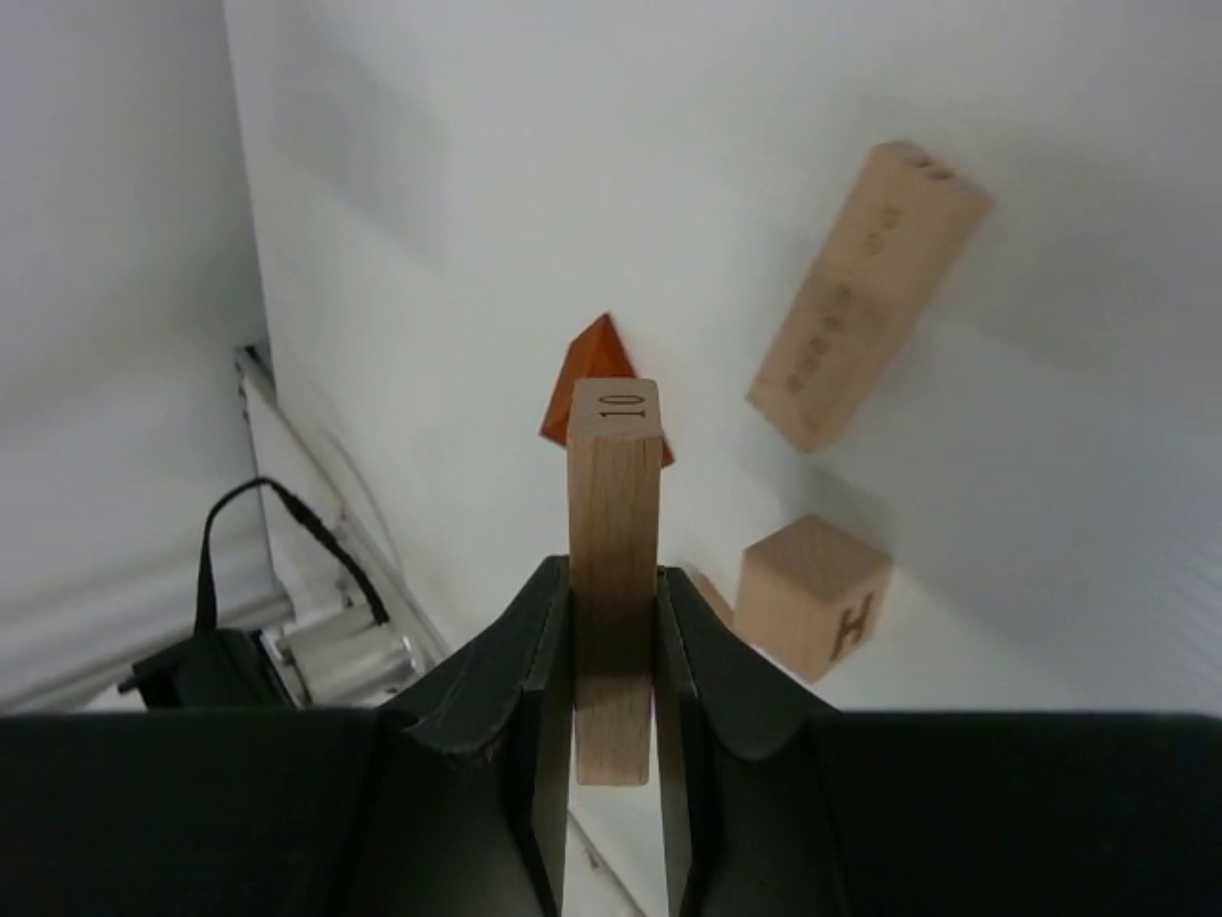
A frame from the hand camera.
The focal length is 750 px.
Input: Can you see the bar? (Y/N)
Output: Y
